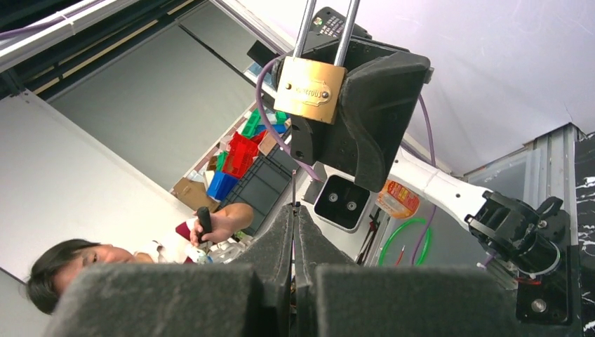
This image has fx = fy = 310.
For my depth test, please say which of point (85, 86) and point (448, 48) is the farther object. point (85, 86)
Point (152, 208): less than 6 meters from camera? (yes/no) yes
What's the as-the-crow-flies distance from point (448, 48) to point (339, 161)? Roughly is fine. 0.5 meters
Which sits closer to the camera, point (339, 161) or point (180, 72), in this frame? point (339, 161)
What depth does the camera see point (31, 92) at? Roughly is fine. 2.3 meters
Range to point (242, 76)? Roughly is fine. 3.2 meters
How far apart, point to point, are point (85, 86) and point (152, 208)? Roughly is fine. 1.2 meters
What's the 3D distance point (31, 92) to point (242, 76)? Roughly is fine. 1.7 meters
